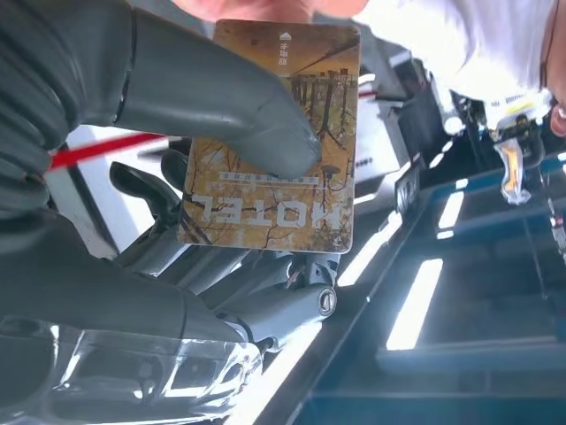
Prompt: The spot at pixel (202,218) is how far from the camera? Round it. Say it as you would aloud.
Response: twelve centimetres

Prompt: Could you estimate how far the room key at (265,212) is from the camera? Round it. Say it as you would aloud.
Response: twelve centimetres

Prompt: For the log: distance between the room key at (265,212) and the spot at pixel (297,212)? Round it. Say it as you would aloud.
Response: one centimetre

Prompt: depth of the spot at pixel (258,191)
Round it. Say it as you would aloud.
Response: twelve centimetres

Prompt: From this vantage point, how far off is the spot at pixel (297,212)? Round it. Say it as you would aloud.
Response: twelve centimetres

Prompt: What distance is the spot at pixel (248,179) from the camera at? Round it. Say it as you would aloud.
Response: twelve centimetres

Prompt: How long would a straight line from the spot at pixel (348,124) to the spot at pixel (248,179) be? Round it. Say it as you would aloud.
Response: four centimetres

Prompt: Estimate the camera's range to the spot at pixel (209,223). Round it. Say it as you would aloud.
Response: twelve centimetres

